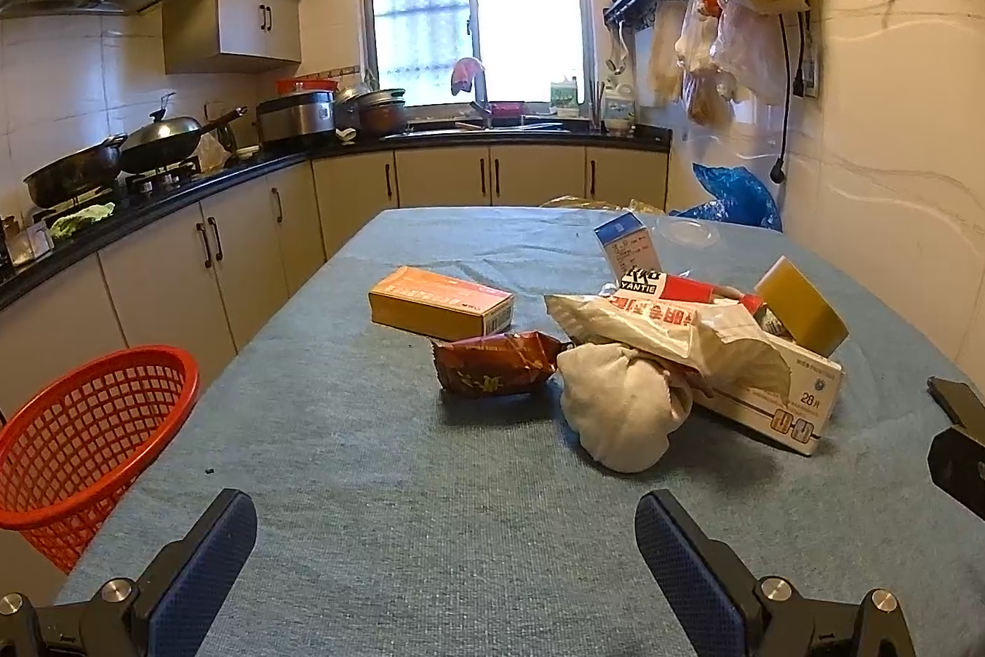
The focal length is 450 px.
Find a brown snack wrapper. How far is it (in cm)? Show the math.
Pixel: (495, 366)
Opposite edges: (499, 335), (504, 395)
Size in the image = sqrt((504 - 499)^2 + (395 - 335)^2) = 60 px
Physical size: about 3.1 cm
Depth = focal length * physical size / size in the image = 450 * 3.1 / 60 = 23.2 cm
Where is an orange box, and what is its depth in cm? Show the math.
Pixel: (415, 300)
Opposite edges: (371, 289), (509, 325)
Size in the image = sqrt((509 - 371)^2 + (325 - 289)^2) = 143 px
Physical size: about 10.7 cm
Depth = focal length * physical size / size in the image = 450 * 10.7 / 143 = 33.7 cm
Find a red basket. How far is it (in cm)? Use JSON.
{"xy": [95, 422], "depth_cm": 30.6}
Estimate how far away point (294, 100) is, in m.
1.486
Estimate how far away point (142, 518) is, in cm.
17.3
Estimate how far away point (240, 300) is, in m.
1.256
